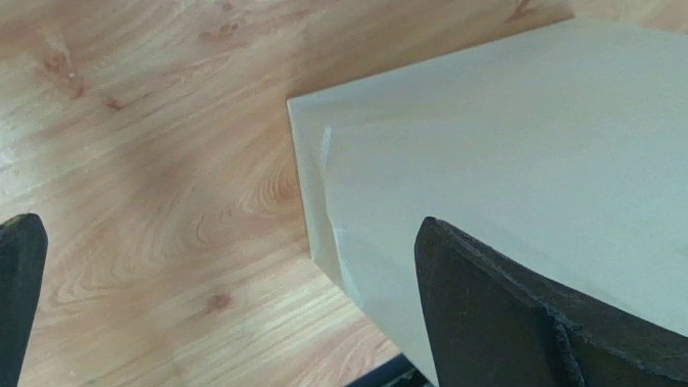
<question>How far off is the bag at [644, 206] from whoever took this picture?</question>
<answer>~24.8 centimeters.</answer>
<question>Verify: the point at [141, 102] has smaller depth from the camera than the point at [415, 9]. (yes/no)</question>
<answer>Yes.</answer>
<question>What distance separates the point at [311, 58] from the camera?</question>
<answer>~37.6 centimeters.</answer>
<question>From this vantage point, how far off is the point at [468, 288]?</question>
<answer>~12.3 centimeters.</answer>
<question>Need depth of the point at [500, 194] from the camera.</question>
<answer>~26.6 centimeters.</answer>
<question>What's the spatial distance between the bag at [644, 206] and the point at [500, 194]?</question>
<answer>~4.7 centimeters.</answer>
